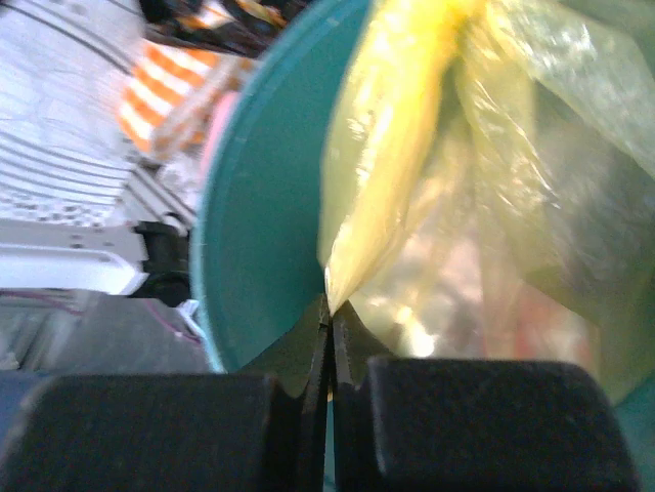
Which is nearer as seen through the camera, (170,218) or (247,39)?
(247,39)

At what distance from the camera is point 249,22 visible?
0.543 meters

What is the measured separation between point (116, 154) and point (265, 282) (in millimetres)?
618

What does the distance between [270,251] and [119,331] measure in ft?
1.811

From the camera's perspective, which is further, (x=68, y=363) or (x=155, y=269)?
(x=68, y=363)

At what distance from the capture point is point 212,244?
213 mm

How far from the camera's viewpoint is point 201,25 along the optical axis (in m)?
0.573

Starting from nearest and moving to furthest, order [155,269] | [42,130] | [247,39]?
1. [155,269]
2. [247,39]
3. [42,130]

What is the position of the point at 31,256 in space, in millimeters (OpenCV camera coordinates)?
(-256, 4, 338)

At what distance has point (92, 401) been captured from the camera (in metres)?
0.033

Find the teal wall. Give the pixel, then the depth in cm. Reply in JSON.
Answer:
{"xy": [261, 215], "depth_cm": 23.6}

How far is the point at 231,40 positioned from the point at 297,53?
1.325ft

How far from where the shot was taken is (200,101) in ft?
1.922

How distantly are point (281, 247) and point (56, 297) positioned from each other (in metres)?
0.702

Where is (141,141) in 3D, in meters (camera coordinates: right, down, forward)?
(-0.277, -0.162, 0.585)

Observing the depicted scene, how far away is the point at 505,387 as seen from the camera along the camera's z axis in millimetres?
33

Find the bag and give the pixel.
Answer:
[532,174]

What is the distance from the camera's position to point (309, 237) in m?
0.263

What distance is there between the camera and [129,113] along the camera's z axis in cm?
61.4
